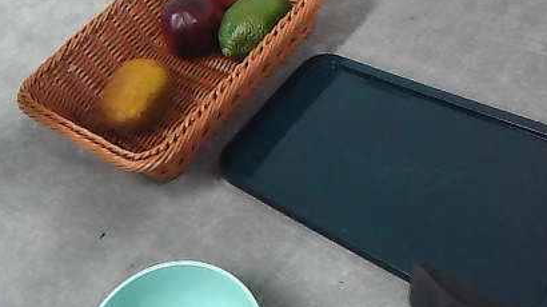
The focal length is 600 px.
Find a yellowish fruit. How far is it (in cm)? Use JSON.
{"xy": [134, 91], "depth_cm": 53.1}
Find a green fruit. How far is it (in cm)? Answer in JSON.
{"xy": [251, 19], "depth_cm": 54.4}
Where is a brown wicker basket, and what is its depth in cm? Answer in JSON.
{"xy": [86, 74], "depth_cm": 59.9}
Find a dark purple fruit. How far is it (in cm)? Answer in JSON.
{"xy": [188, 23], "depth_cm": 56.3}
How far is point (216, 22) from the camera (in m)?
0.569
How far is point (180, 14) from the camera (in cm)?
56.5
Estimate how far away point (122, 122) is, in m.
0.535
